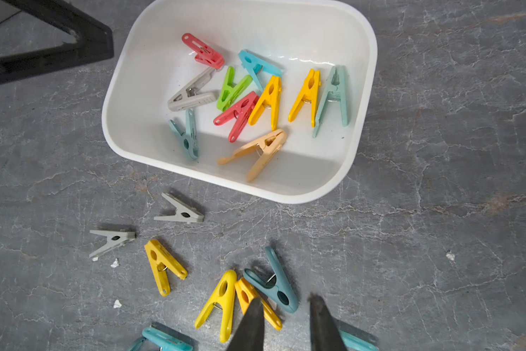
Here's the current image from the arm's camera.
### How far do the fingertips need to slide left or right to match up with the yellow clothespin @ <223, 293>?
Relative to the jaws, the side-to-side position of the yellow clothespin @ <223, 293> is 2.3 in left.

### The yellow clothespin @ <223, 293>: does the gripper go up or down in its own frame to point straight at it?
To aim directly at the yellow clothespin @ <223, 293>, the end effector must shift, in its own frame, down.

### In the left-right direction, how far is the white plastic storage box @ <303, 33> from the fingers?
Relative to the jaws, the side-to-side position of the white plastic storage box is 0.8 in right.

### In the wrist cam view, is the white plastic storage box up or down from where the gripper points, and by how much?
Looking through the wrist camera, the vertical separation between the gripper's forward line and the white plastic storage box is 3.9 in up.

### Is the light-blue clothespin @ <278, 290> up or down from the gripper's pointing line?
In the gripper frame, the vertical direction toward the light-blue clothespin @ <278, 290> is down.

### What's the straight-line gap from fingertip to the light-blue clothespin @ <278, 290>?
The light-blue clothespin @ <278, 290> lies roughly 5.1 in from the fingertips.

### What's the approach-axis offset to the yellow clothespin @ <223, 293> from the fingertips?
Counting only the direction the gripper points, the yellow clothespin @ <223, 293> is ahead of the jaw tips by 3.9 in.

